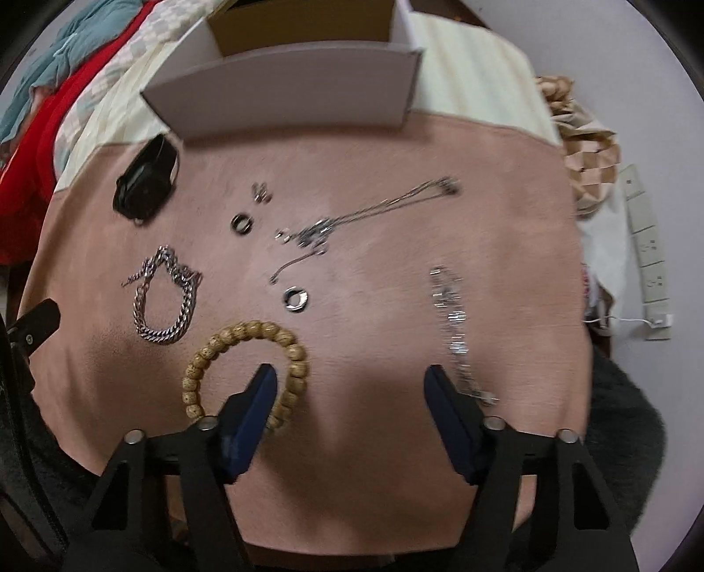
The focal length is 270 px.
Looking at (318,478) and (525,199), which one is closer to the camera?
(318,478)

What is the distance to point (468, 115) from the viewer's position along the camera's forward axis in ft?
0.55

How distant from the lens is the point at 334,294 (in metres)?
0.15

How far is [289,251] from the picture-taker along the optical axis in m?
0.15

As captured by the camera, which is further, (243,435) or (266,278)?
(266,278)

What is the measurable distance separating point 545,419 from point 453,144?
0.662ft

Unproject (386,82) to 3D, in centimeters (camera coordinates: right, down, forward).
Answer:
(2.1, -12.9, 12.2)

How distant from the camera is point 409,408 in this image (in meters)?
0.14

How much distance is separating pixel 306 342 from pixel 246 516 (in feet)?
0.43

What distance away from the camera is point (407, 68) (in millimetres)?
109

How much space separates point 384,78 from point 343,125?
0.173 feet

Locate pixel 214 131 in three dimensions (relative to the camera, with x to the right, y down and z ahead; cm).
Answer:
(-10.5, -12.9, 16.1)

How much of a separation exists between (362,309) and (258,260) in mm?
67

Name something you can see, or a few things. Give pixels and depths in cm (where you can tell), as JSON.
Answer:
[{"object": "silver chain bracelet", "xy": [164, 299]}, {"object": "dark fuzzy rug", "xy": [624, 422]}, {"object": "wooden bead bracelet", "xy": [247, 334]}, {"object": "black watch", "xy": [145, 182], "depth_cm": 13.7}, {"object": "open white cardboard box", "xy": [286, 92], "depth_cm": 13.0}, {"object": "pink cloth", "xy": [374, 167], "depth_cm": 16.0}]

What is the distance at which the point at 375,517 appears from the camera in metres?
0.13

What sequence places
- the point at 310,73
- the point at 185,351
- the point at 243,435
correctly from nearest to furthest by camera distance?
the point at 243,435 < the point at 310,73 < the point at 185,351

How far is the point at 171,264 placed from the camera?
0.15m

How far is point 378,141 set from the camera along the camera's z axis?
163 mm
